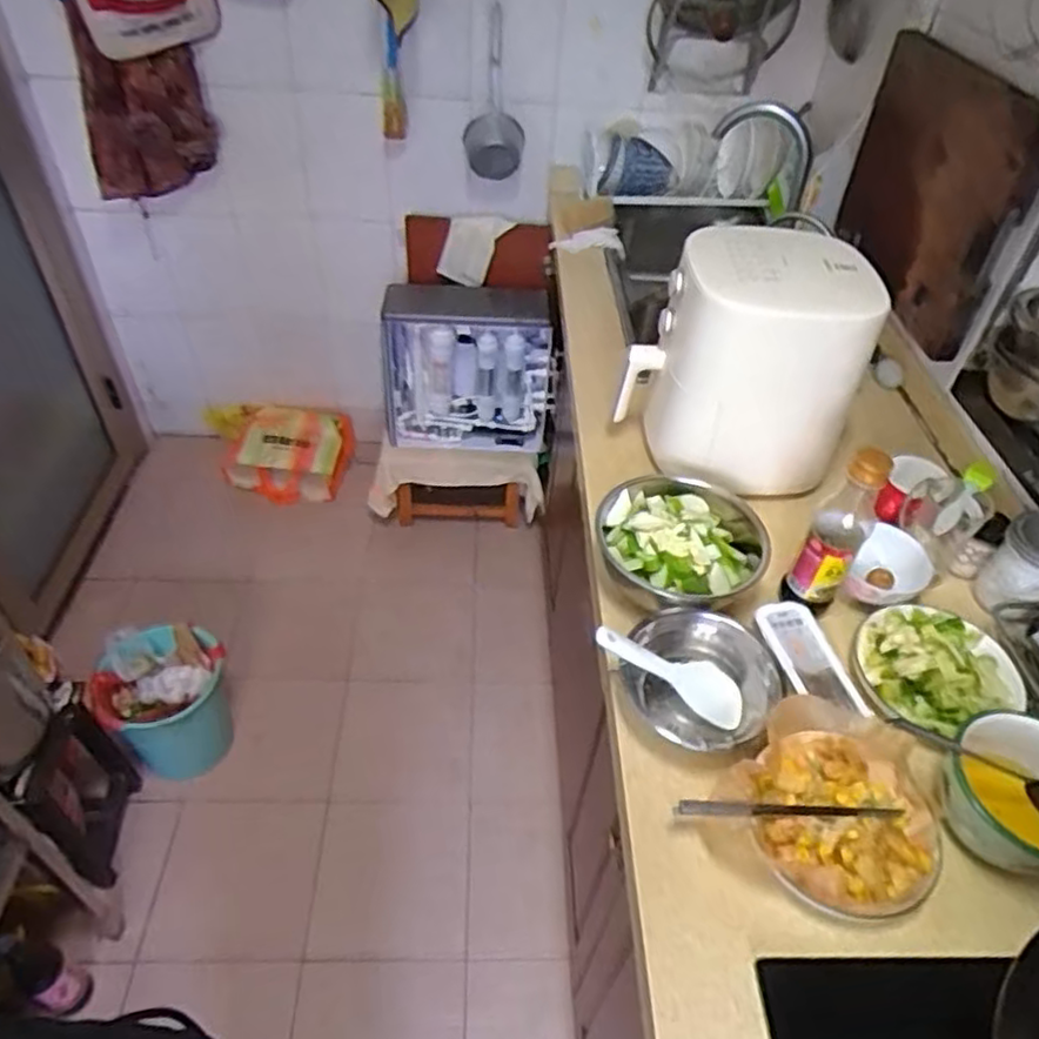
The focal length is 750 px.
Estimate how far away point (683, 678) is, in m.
0.80
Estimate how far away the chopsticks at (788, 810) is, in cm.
72.0
